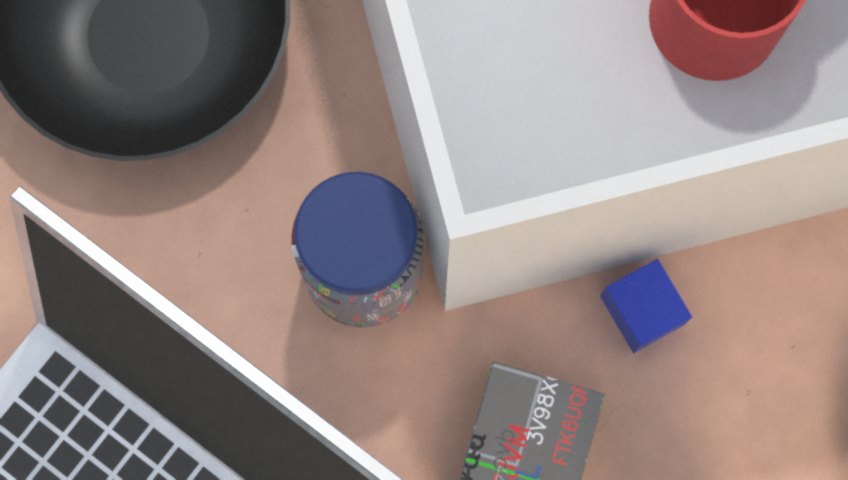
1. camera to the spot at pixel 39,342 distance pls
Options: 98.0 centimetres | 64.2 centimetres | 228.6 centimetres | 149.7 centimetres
98.0 centimetres
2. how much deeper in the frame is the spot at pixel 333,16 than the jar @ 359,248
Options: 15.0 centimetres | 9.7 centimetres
15.0 centimetres
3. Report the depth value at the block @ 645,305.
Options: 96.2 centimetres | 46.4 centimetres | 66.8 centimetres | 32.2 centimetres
96.2 centimetres
